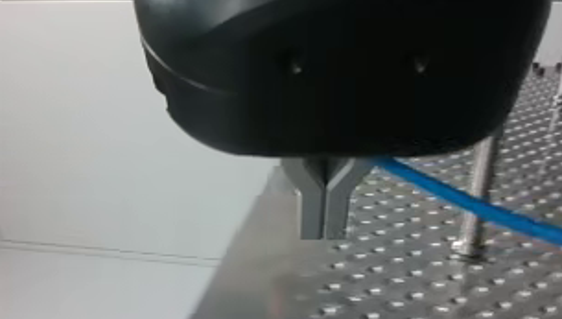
* **depth reading for the white panel at pixel [113, 126] (metres):** 1.4
* **nearer to lens (the upright post at pixel [472, 233] / the spot at pixel [163, 189]):** upright post at pixel [472, 233]
* **the white panel at pixel [113, 126] distance from the spot at pixel [496, 185] (metres):** 1.2
* **estimated depth of the spot at pixel [150, 249] (metres):** 1.5
* **the spot at pixel [529, 80] z-depth (metres):** 0.7
* **depth at the spot at pixel [85, 168] (metres):** 1.5
* **depth order the spot at pixel [67, 63] vs the spot at pixel [559, 301] - farther:** spot at pixel [67, 63]
